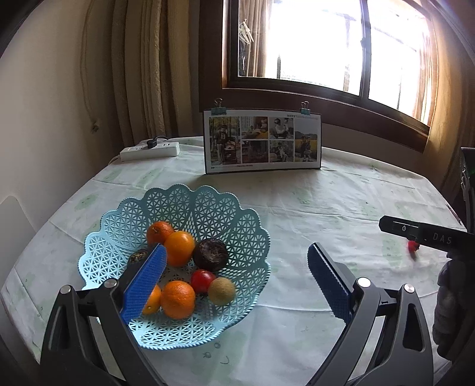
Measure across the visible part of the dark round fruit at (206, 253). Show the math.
Real size: about 4.1 cm
Endpoints: (194, 249), (228, 260)
Apparent size = sqrt((228 - 194)^2 + (260 - 249)^2) = 36 px
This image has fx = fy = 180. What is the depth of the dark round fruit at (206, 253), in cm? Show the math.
Distance = focal length * real size / apparent size = 180 * 4.1 / 36 = 20.5 cm
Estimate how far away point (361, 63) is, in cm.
61.0
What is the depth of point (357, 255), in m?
0.217
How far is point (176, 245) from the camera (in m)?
0.194
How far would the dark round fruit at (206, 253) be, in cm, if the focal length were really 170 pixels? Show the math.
Distance = focal length * real size / apparent size = 170 * 4.1 / 36 = 19.4 cm
